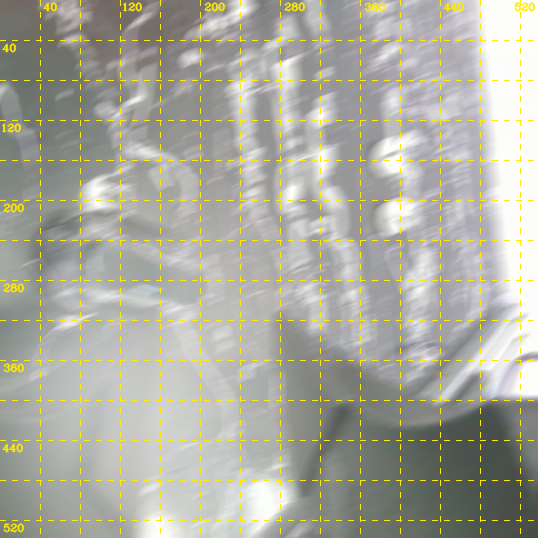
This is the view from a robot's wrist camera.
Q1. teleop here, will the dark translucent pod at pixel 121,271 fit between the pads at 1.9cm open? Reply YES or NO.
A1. NO

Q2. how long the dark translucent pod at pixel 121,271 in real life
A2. about 6.3cm

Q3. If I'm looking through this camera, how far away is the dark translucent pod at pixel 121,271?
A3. about 16.9cm

